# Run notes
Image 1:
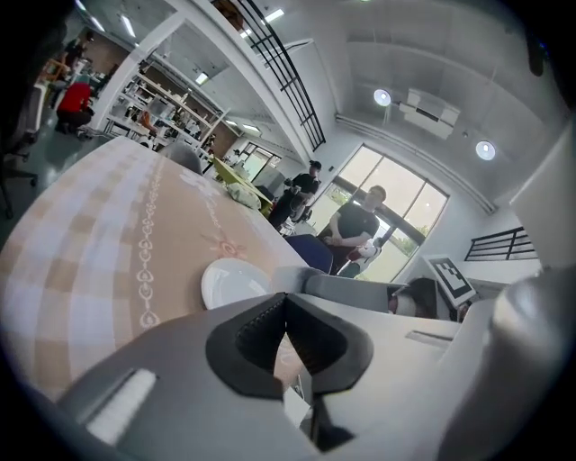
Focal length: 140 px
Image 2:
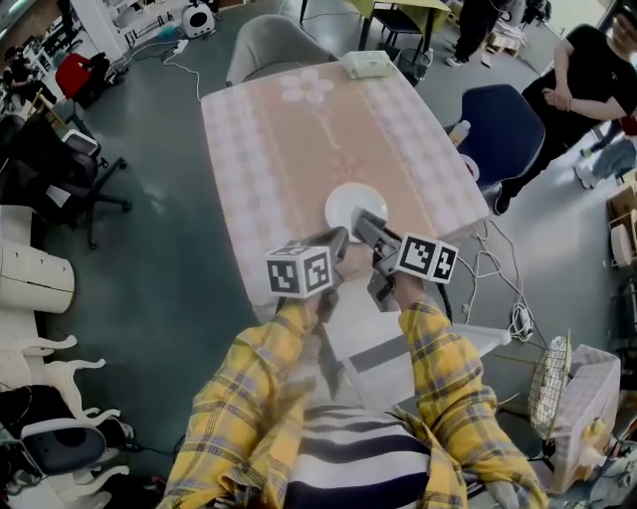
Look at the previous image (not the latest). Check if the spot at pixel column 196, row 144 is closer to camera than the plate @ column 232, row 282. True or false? False.
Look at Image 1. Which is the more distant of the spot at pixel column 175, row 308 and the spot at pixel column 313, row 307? The spot at pixel column 175, row 308.
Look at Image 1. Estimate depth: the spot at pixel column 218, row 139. 452 centimetres.
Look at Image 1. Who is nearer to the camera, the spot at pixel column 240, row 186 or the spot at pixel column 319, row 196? The spot at pixel column 240, row 186.
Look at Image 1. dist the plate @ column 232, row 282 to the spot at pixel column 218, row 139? 627 centimetres.
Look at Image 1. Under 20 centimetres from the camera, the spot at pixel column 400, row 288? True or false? True.
